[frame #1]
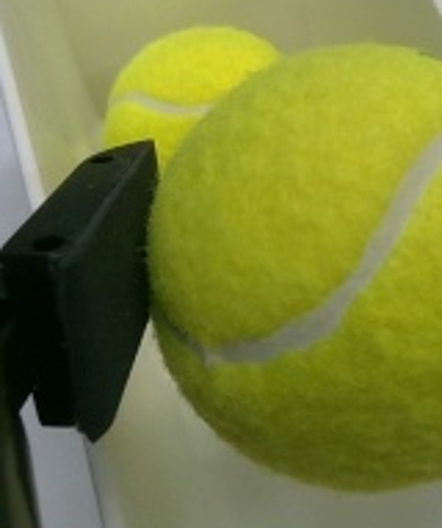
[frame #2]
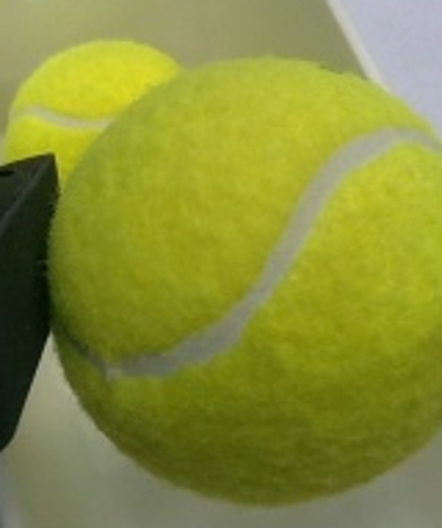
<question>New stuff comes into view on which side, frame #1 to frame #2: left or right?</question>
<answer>Right</answer>
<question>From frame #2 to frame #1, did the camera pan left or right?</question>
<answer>Left</answer>
